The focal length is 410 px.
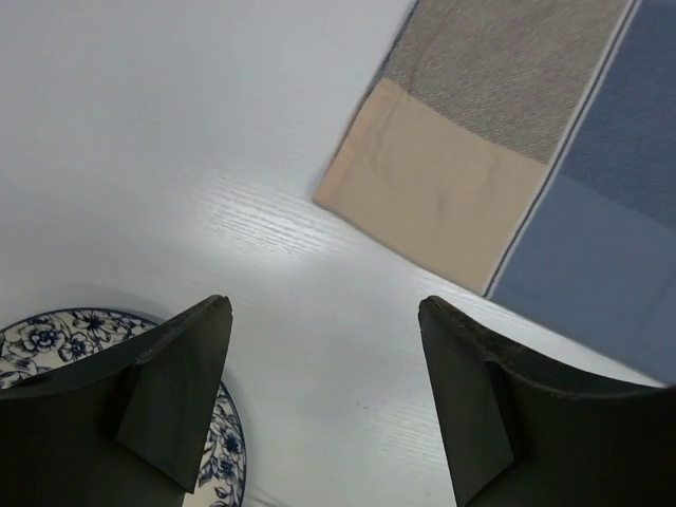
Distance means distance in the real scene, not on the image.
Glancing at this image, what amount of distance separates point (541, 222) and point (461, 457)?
244 mm

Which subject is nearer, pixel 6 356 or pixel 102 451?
pixel 102 451

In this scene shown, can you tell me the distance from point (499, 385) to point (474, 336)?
24 millimetres

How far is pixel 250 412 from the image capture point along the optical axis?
0.970 feet

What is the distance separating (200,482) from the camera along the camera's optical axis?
0.956 feet

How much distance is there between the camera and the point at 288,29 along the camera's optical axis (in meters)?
0.301

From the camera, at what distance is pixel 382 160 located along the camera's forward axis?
0.297 meters

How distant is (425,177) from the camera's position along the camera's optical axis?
11.76 inches

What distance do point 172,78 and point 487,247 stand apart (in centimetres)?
25.9

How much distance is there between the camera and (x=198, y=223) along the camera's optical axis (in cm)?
29.6

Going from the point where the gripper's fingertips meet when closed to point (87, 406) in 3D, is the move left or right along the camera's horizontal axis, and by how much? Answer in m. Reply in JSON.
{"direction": "left", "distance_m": 0.036}

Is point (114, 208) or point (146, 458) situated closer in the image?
point (146, 458)

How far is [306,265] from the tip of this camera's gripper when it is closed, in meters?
0.152

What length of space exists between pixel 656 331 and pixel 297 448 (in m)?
0.282

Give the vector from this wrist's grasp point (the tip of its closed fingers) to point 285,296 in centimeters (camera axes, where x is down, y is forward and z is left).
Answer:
(1.0, 14.9, 3.4)

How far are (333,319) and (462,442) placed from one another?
19.8 cm

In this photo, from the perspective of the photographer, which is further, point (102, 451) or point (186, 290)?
point (186, 290)

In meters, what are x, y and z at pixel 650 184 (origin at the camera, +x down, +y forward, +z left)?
(-0.057, 0.309, -0.234)

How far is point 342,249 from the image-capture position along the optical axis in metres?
0.300

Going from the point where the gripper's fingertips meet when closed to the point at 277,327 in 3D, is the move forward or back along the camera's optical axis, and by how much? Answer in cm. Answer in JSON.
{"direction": "forward", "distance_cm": 14.8}

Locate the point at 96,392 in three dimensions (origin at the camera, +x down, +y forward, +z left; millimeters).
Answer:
(23, 71, 42)

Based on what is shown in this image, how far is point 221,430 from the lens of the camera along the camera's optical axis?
0.287 meters

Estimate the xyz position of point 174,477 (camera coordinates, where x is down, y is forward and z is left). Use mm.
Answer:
(55, 102, 41)

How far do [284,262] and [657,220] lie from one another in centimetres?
28.1

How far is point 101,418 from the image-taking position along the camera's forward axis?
0.072 meters
